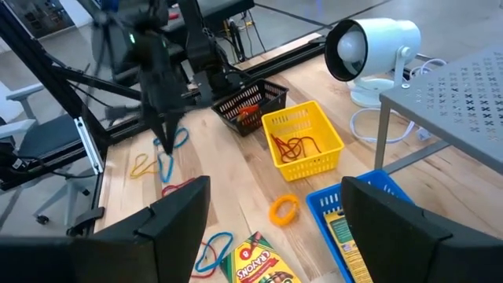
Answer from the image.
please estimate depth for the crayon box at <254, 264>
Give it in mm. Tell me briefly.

About 344 mm.

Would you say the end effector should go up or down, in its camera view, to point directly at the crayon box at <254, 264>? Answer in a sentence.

Move down in the image.

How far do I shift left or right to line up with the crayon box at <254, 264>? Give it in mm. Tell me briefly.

7 mm to the left.

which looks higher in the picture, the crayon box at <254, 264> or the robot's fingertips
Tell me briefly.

The robot's fingertips are higher in the picture.

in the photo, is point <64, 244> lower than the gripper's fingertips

Yes.

